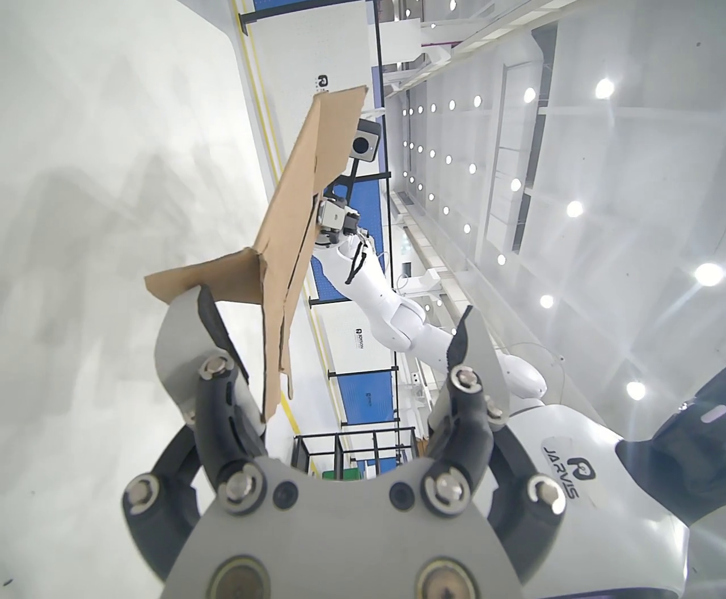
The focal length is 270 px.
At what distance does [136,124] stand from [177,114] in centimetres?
8.2

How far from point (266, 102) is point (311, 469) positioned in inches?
140.91

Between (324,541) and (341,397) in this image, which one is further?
(341,397)

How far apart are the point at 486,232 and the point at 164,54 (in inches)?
229.60

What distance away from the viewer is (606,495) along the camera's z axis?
1.038ft

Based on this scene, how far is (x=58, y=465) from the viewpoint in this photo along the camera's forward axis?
0.144m

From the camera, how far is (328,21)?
2.161 m

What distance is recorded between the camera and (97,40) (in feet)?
0.600

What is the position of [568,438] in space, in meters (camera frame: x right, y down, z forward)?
(0.332, 0.202, 0.387)

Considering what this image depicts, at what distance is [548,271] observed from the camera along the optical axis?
404.2 centimetres

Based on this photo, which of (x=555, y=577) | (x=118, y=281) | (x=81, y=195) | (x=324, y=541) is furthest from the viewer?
(x=555, y=577)

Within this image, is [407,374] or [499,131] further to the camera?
[407,374]

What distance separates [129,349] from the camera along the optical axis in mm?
210

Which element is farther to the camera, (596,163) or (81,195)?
(596,163)

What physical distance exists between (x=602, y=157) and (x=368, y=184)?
2.729m

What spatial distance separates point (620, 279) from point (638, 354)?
0.907m

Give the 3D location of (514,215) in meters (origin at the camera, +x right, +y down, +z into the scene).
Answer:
(2.854, -1.505, 4.543)

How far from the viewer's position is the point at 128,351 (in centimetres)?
20.9

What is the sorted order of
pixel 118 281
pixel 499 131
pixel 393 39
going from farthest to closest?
pixel 499 131 → pixel 393 39 → pixel 118 281

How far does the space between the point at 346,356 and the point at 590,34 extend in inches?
187.67

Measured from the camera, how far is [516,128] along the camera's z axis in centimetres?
398.9

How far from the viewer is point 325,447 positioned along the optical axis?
9.503 feet

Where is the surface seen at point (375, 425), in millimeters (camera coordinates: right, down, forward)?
(434, 1833, 4089)
